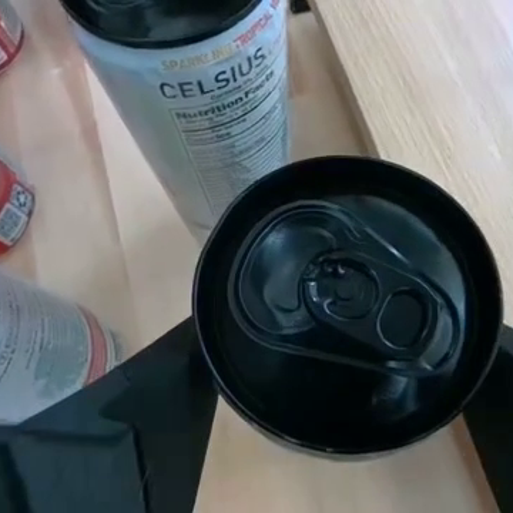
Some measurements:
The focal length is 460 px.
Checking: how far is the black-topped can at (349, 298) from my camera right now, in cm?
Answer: About 7.5 cm.
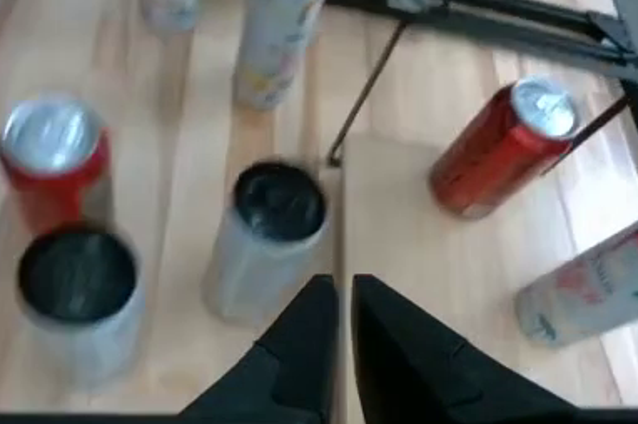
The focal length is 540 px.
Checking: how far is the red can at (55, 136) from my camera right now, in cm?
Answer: About 32.0 cm.
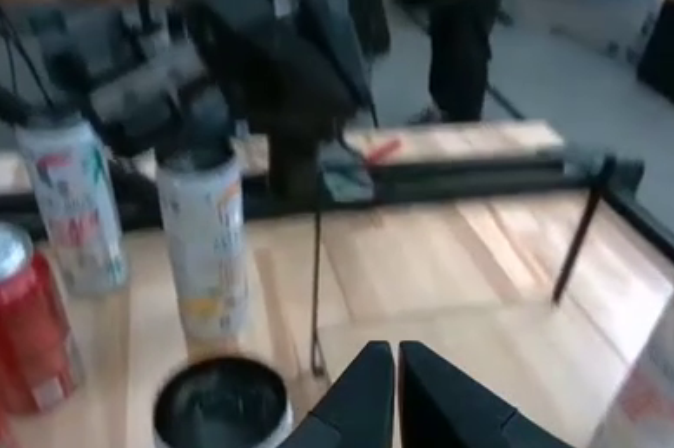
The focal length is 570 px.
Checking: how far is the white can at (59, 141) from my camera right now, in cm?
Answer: About 40.8 cm.
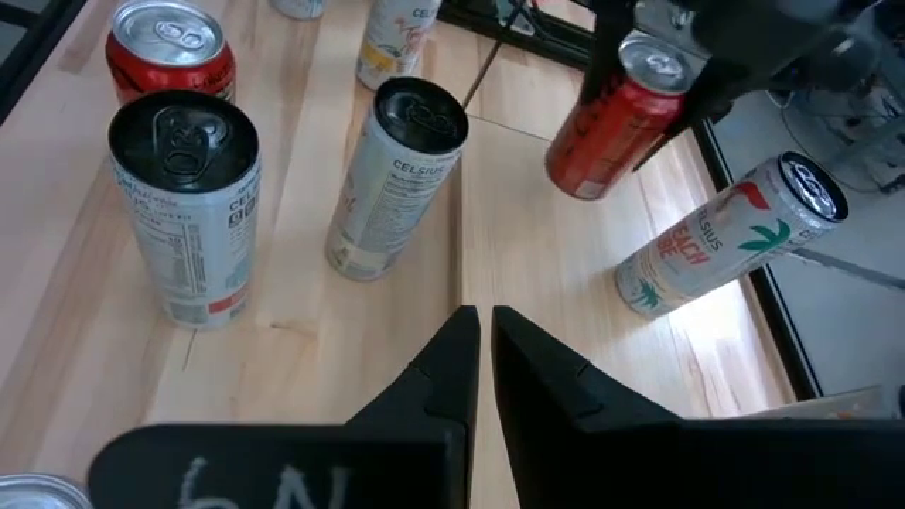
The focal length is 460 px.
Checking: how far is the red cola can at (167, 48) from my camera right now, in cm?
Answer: About 24.5 cm.
